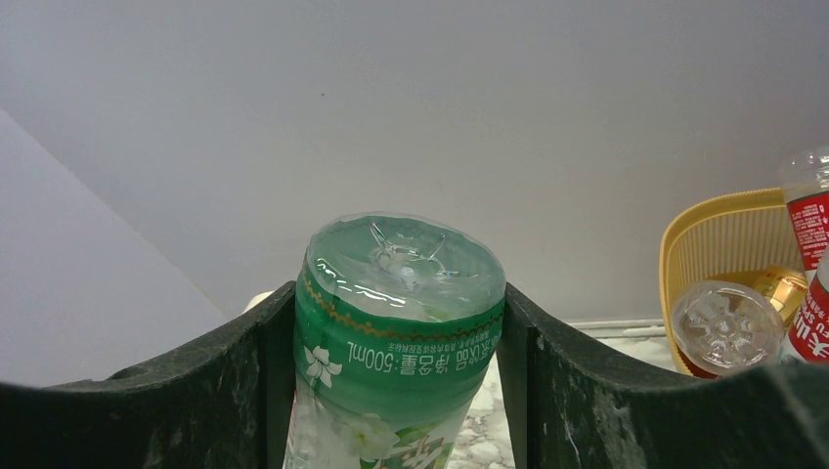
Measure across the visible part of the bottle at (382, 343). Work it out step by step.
Physical size: about 5.6 cm
Opposite edges: (294, 338), (493, 350)
Size in the image = sqrt((493 - 294)^2 + (350 - 338)^2) = 199 px
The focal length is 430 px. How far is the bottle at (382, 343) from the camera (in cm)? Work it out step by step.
Depth = focal length * physical size / size in the image = 430 * 5.6 / 199 = 12.1 cm
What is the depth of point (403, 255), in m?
0.13
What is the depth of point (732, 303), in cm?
28.9
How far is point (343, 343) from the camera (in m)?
0.11
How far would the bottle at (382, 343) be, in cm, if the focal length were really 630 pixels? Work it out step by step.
Depth = focal length * physical size / size in the image = 630 * 5.6 / 199 = 17.7 cm
